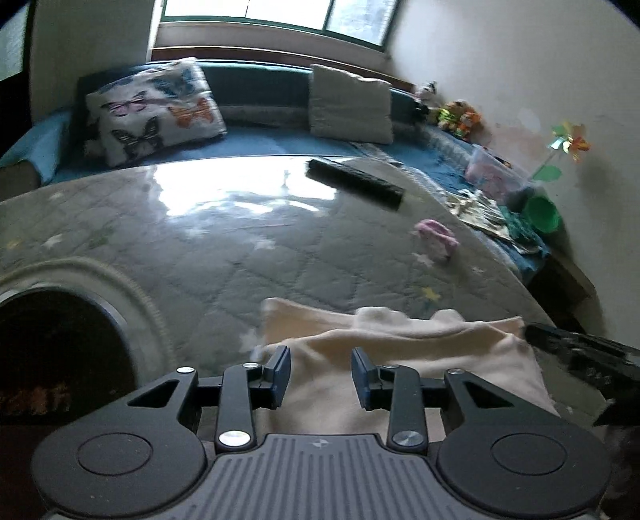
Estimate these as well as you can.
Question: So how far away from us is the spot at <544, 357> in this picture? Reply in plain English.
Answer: 28.8cm, roughly.

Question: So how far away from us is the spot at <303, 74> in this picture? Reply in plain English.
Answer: 146.7cm, roughly.

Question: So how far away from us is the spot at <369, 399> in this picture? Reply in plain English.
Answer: 10.1cm, roughly.

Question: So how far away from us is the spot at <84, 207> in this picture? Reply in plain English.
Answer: 28.1cm, roughly.

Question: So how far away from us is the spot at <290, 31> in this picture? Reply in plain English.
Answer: 174.2cm, roughly.

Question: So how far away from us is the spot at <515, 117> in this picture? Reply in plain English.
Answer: 142.7cm, roughly.

